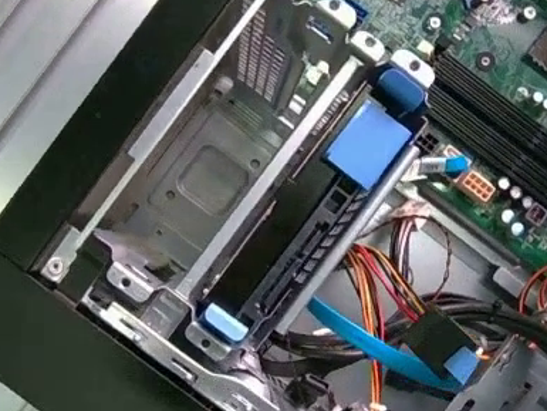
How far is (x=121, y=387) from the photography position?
7.05 inches

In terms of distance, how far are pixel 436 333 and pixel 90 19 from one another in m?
0.304

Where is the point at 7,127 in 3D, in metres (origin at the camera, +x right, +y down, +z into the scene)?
(-0.170, -0.050, 0.352)

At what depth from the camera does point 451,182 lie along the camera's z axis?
0.352 metres

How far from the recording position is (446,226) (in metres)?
0.360

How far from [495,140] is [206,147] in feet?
0.571

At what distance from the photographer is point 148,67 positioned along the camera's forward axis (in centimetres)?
18.7

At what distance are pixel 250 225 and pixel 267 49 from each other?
99mm

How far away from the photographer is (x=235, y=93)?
35.9 cm

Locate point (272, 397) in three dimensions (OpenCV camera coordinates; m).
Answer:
(-0.001, 0.072, 0.207)

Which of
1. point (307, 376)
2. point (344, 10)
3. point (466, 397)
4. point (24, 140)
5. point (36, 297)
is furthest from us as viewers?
point (24, 140)

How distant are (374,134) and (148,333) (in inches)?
4.17

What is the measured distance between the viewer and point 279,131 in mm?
360

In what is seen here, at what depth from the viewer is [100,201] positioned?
0.188 meters

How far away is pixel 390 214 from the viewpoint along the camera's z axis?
0.359 m

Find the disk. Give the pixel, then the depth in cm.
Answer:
(300,253), 20.7 cm

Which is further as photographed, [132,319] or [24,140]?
[24,140]

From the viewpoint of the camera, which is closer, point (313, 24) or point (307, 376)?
point (313, 24)
